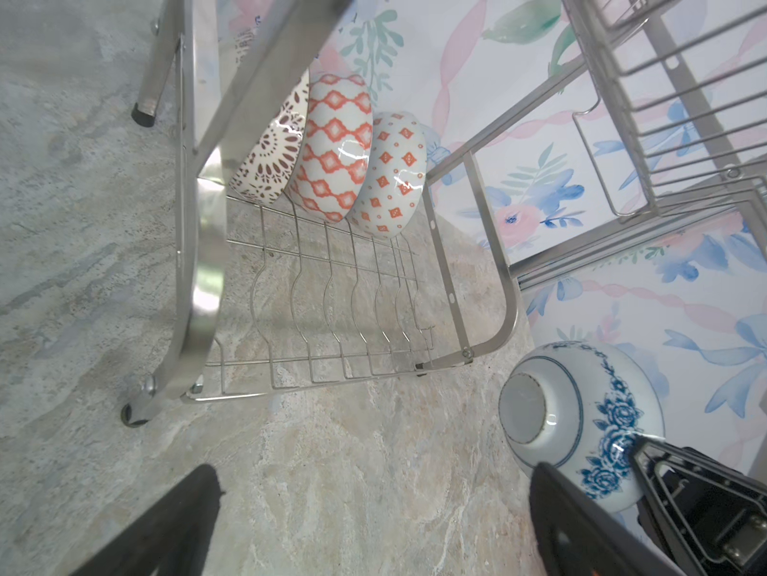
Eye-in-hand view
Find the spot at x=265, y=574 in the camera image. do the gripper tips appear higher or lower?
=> Higher.
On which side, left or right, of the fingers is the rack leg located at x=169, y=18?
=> Left.
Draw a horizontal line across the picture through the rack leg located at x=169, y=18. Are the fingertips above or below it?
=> Below.
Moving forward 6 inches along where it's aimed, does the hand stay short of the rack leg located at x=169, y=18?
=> Yes.
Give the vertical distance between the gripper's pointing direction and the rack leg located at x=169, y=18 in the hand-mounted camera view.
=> Up 5.8 inches.
